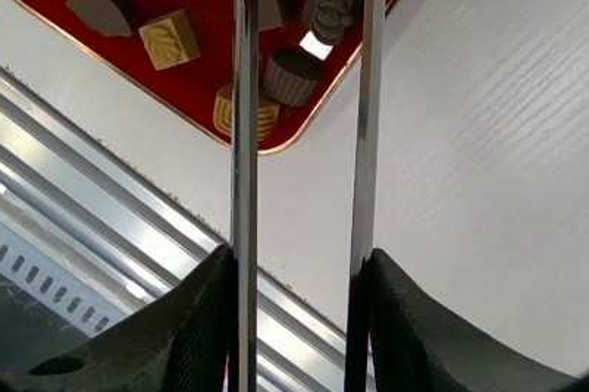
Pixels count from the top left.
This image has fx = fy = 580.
Prompt: Once the picture is given a quarter turn to the left, is the tan block seen at (169,40) positioned higher or lower than the chocolate seen at (294,72)?
Response: Lower.

Prompt: Say the tan block seen at (169,40) is blown leftward. Does it drift toward the middle or the edge of the image?
Response: The edge.

